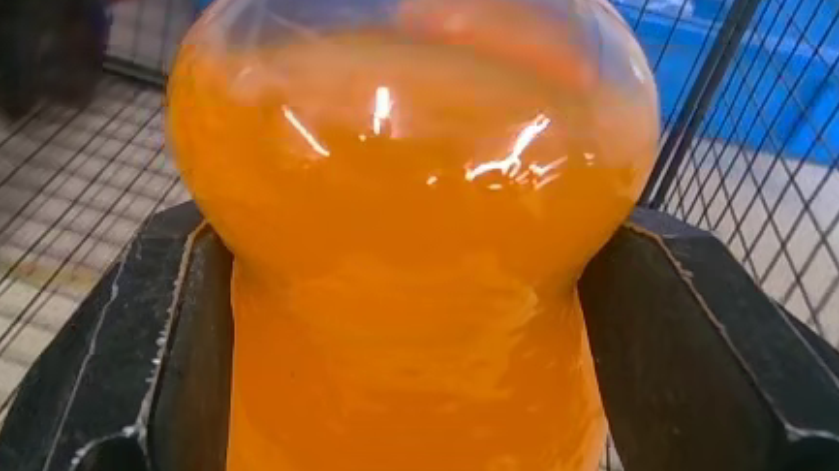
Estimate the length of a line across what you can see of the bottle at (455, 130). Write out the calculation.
True span: about 5.2 cm
Opposite edges: (170, 148), (658, 118)
Span in the image = sqrt((658 - 170)^2 + (148 - 118)^2) = 489 px
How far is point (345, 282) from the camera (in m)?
0.08
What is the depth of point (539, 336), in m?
0.08
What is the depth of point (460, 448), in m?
0.09
